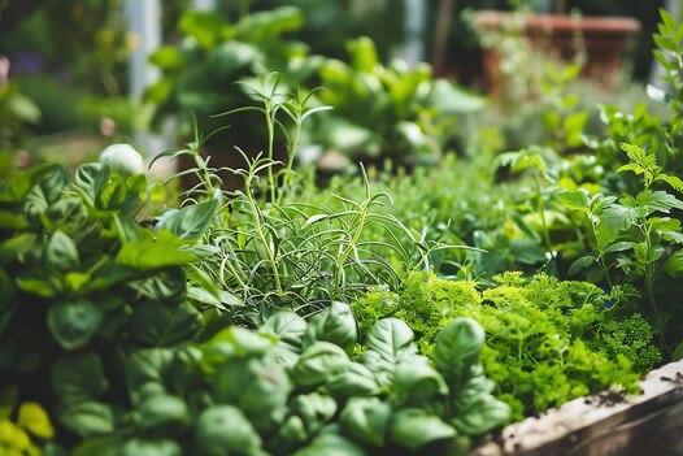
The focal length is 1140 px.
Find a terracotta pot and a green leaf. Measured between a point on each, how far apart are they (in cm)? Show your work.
Terracotta pot: at (566, 42), depth ≈ 271.5 cm
Green leaf: at (155, 252), depth ≈ 84.2 cm
Gap in the image plane ≈ 73.1 cm
Depth gap = 271.5 - 84.2 = 187.3 cm
Total distance = √(gap in the image plane² + depth gap²) = √(73.1² + 187.3²) = 201.1 cm
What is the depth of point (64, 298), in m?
0.837
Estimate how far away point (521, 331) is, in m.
0.953
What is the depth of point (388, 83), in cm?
213.2
